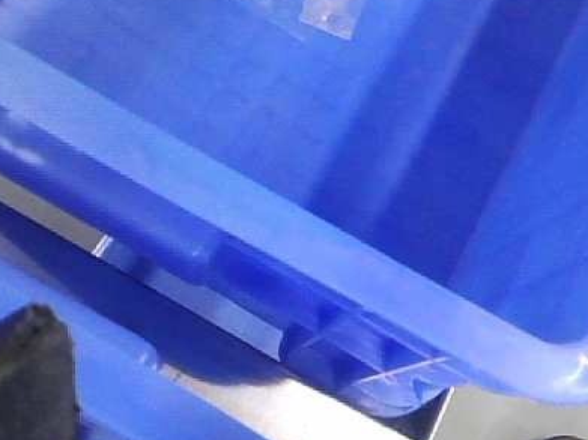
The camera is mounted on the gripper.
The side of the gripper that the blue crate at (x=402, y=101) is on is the right.
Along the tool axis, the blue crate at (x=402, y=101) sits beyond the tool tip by 29 centimetres.
